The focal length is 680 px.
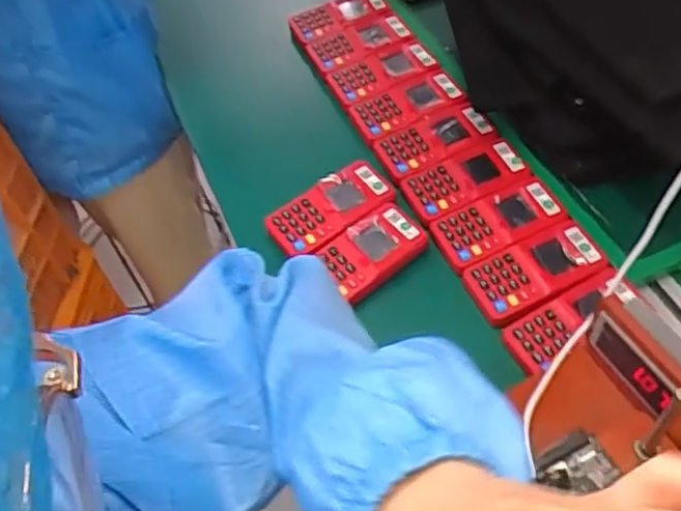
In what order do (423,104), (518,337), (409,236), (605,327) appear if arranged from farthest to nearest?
(423,104), (409,236), (518,337), (605,327)

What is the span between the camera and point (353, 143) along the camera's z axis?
72.9cm

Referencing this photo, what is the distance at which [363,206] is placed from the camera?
64.1 centimetres

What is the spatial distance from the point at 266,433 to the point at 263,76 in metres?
0.450

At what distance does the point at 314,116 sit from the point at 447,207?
18.6 centimetres

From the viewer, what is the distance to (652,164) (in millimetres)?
598

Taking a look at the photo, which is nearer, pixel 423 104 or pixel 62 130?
pixel 62 130

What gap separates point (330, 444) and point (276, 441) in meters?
0.083

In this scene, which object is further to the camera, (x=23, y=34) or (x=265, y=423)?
(x=23, y=34)

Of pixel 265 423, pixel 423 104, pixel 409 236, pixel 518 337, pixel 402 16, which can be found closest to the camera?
pixel 265 423

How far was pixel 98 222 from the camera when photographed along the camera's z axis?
2.245 ft

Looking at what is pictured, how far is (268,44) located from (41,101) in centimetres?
21.4

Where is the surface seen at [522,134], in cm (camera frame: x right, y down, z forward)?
(18.7, -12.4, 68.2)

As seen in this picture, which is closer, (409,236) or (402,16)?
(409,236)

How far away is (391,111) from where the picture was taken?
72.2cm

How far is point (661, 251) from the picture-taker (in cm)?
59.0

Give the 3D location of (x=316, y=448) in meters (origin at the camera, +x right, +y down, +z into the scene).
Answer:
(-0.009, 0.075, 0.264)

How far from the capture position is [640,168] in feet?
1.990

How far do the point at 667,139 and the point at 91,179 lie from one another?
52.8cm

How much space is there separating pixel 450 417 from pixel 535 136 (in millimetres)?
473

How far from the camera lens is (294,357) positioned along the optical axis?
33.9 cm

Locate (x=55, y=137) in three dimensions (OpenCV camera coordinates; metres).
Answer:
(-0.257, -0.107, 0.637)

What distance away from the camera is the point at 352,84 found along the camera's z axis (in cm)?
73.2
